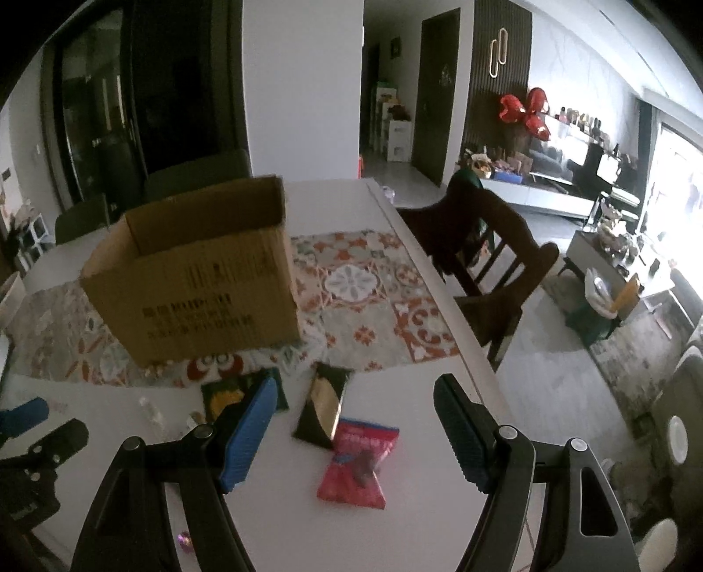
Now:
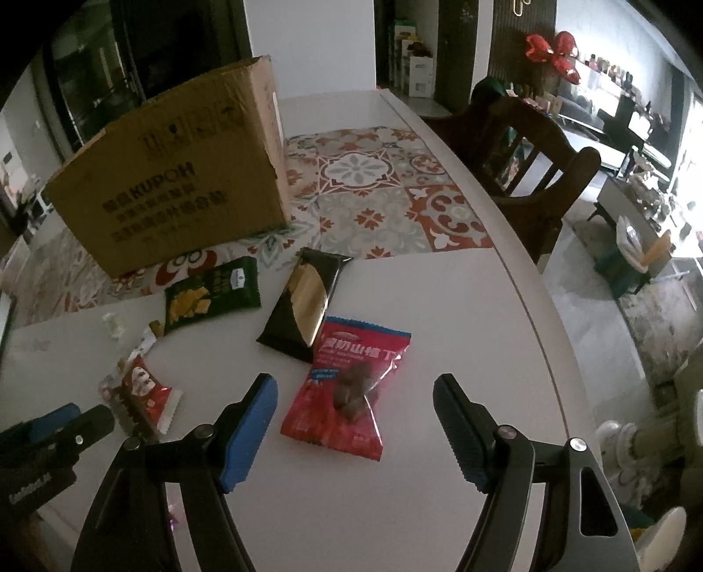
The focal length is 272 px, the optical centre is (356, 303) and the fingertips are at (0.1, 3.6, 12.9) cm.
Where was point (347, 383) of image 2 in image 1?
[358, 463]
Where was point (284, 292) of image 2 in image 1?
[307, 400]
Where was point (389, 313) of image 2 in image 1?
[384, 414]
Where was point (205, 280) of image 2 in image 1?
[240, 385]
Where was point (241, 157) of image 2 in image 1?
[270, 295]
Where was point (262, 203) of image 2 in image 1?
[282, 325]
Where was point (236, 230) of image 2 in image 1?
[258, 342]
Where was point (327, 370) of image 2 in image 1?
[345, 456]
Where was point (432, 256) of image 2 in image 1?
[413, 367]
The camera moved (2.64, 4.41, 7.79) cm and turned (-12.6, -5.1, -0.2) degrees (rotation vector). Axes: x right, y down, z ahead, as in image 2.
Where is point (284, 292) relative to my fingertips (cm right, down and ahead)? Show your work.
Match in image 1: (307, 400)
Lens distortion: small
With the camera's turn undone = (307, 400) rotated by (12.6, 5.1, 0.2) degrees = (333, 336)
Parallax in x = 333 − 284 = 49 px
Pixels from centre = 333 − 356 = -23 px
Depth = (focal length × move right − pixels from centre × move ahead) ÷ parallax = (272 × 2.64 − (-23) × 7.79) ÷ 49 = (718.08 − (-179.17)) ÷ 49 = 897.25 ÷ 49 = 18.3 cm
Right of the camera ≈ -5.0 cm
Down from the camera ≈ -0.7 cm
Offset = (right, down, depth) − fingertips = (-5.0, -0.7, 18.3) − (0.1, 3.6, 12.9) = (-5.1, -4.3, 5.4) cm
Is that point where the fingertips would close? no
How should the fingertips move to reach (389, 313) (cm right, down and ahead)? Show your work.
Match in image 1: (384, 414)
Lens distortion: too large to triangulate
Depth ≈ 18.4 cm
Right of the camera = (x − centre x) × depth ÷ focal length = (389 − 356) × 18.4 ÷ 272 = 2.2 cm
Down from the camera = (y − centre y) × depth ÷ focal length = (313 − 303) × 18.4 ÷ 272 = 0.7 cm
Offset = (right, down, depth) − fingertips = (2.2, 0.7, 18.4) − (0.1, 3.6, 12.9) = (2.1, -2.9, 5.5) cm
Is that point where the fingertips would close? no
